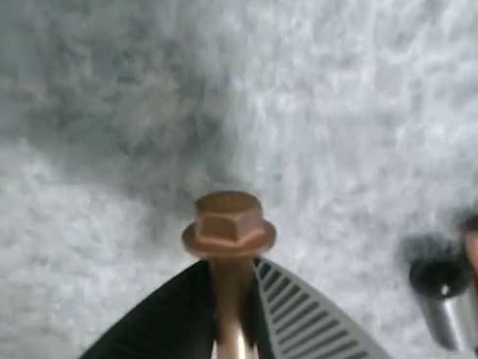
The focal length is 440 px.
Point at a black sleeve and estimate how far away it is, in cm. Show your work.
Position in the image: (441, 302)
Opposite edges: (422, 310), (477, 294)
Size in pixels = √((477 - 422)² + (310 - 294)²) = 57 px
Actual size ≈ 1.7 cm
Depth = focal length · actual size / size in pixels = 440 · 1.7 / 57 = 13.1 cm
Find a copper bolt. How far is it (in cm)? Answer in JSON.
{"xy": [230, 224], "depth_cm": 10.0}
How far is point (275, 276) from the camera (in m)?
0.11
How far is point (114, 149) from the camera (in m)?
0.11
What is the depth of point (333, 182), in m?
0.11
